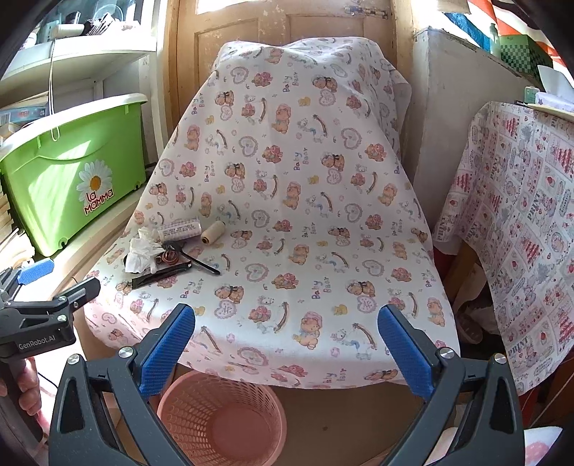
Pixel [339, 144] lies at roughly 32.4 centimeters from the camera.
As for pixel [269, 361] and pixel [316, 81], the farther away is pixel [316, 81].
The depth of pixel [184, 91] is 57.9 centimeters.
